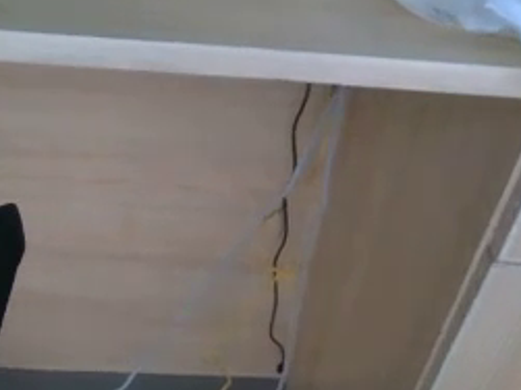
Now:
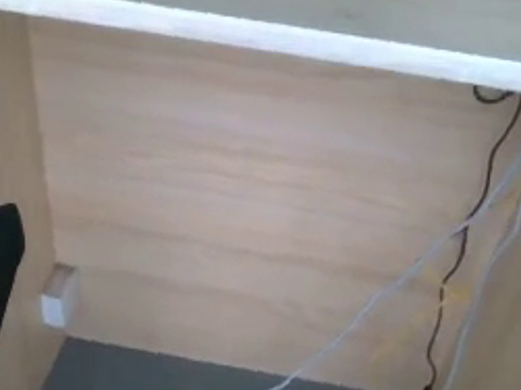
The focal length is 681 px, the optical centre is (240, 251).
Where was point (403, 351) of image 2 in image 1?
[247, 332]
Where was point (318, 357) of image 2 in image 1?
[171, 351]
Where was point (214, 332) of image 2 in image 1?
[61, 339]
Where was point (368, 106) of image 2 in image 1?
[162, 93]
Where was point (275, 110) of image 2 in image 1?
[68, 107]
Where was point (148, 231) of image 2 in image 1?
out of view
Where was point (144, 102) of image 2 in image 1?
out of view
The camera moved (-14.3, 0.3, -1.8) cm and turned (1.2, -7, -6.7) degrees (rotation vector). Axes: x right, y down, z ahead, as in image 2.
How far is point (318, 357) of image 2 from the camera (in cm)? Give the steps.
In image 1: (171, 351)
Lens distortion: small
Without the rotation = (171, 351) rotated by (-1.2, 7, 6.7) degrees = (242, 361)
Parallax in x = 242 - 318 = -76 px
Pixels from centre = 242 - 240 = 2 px
Depth = (focal length · move right - pixels from centre · move ahead) / parallax = (681 · (-14.3) - 2 · (-1.8)) / (-76) = (-9738.3 - (-3.6)) / (-76) = -9734.7 / (-76) = 128.1 cm
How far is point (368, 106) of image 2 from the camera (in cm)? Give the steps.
In image 1: (162, 93)
Lens distortion: small
Without the rotation = (162, 93) rotated by (-1.2, 7, 6.7) degrees = (263, 106)
Parallax in x = 263 - 368 = -105 px
Pixels from centre = 263 - 240 = 23 px
Depth = (focal length · move right - pixels from centre · move ahead) / parallax = (681 · (-14.3) - 23 · (-1.8)) / (-105) = (-9738.3 - (-41.4)) / (-105) = -9696.9 / (-105) = 92.4 cm
